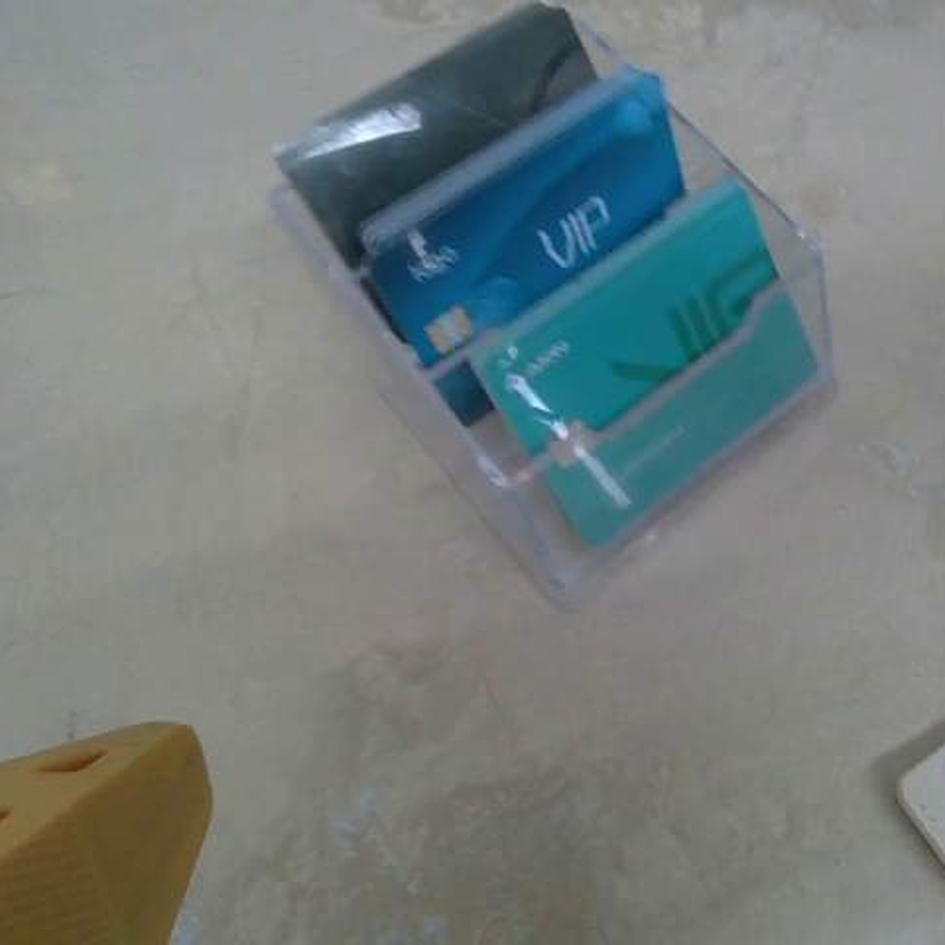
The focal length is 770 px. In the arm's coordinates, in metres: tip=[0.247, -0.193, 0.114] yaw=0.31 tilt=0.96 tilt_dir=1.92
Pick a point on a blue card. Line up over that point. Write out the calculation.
Blue card: pixel (544, 225)
Spot straight below the gripper: (601, 816)
Error right in the picture ~ -0.011 m
Error up in the picture ~ 0.135 m
Picture right, in the arm's axes = (cos(yaw), sin(yaw)) = (cos(0.31), sin(0.31)) = (0.952, 0.305)
Picture up, in the arm's axes = (-sin(yaw), cos(yaw)) = (-0.305, 0.952)
Move = error right * picture right + error up * picture up = -0.011 * (0.952, 0.305) + 0.135 * (-0.305, 0.952) = (-0.052, 0.125) m
Target = tip + move = (0.247, -0.193) + (-0.052, 0.125) = (0.195, -0.068) m
Length of the move = sqrt((-0.052)**2 + 0.125**2) = 0.135 m
Lined up before moving (within 0.02 m)? 0.135 >= 0.02, so no
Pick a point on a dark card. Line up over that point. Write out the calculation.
Dark card: pixel (426, 119)
Spot straight below the gripper: (601, 816)
Error right in the picture ~ -0.041 m
Error up in the picture ~ 0.159 m
Picture right, in the arm's axes = (cos(yaw), sin(yaw)) = (cos(0.31), sin(0.31)) = (0.952, 0.305)
Picture up, in the arm's axes = (-sin(yaw), cos(yaw)) = (-0.305, 0.952)
Move = error right * picture right + error up * picture up = -0.041 * (0.952, 0.305) + 0.159 * (-0.305, 0.952) = (-0.088, 0.139) m
Target = tip + move = (0.247, -0.193) + (-0.088, 0.139) = (0.159, -0.054) m
Length of the move = sqrt((-0.088)**2 + 0.139**2) = 0.165 m
Lined up before moving (within 0.02 m)? 0.165 >= 0.02, so no
